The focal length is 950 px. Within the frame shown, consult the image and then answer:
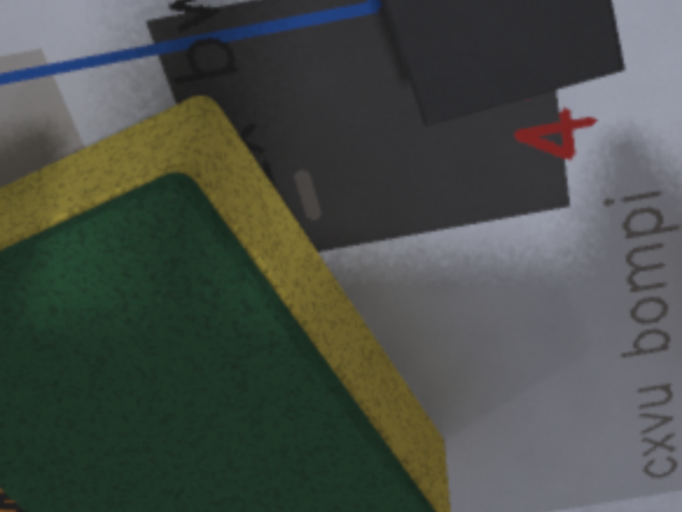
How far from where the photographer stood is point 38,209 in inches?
7.21

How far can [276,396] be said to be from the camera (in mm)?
190

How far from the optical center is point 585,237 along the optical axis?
210mm

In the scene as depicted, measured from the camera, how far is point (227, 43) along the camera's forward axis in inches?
7.26

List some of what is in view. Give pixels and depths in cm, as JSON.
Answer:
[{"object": "sponge", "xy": [171, 382], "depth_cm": 18.8}]

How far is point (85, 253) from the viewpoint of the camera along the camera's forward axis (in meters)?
0.171

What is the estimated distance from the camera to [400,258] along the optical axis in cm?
21.4

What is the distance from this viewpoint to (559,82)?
0.477 ft

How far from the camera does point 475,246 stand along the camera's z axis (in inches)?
8.34
